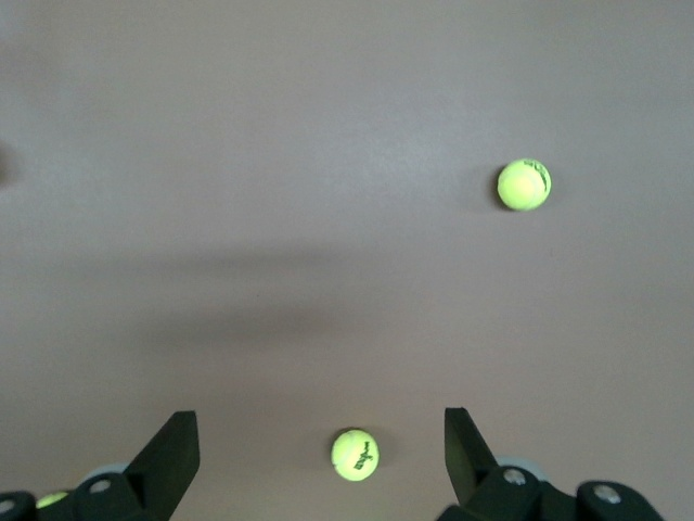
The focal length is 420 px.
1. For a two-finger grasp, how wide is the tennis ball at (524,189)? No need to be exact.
6cm.
